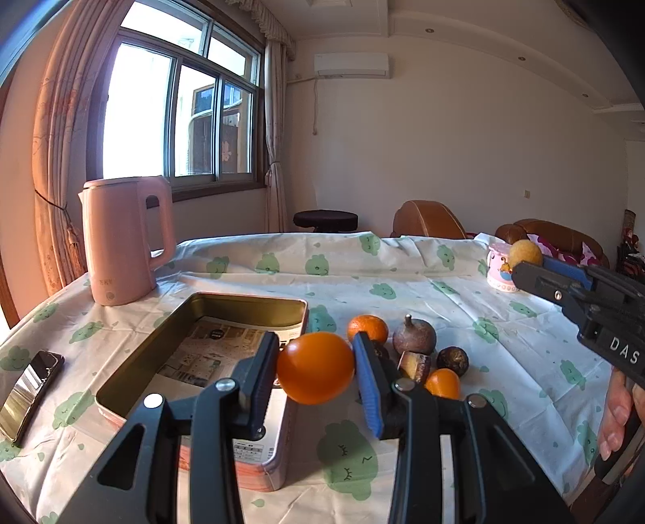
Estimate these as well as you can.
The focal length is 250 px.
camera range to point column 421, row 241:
0.51 m
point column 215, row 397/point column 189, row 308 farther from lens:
point column 189, row 308
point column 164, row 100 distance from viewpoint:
1.01 m
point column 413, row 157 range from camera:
2.18 m
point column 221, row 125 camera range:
1.56 m
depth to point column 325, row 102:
2.16 m
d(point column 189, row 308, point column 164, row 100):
1.54 m
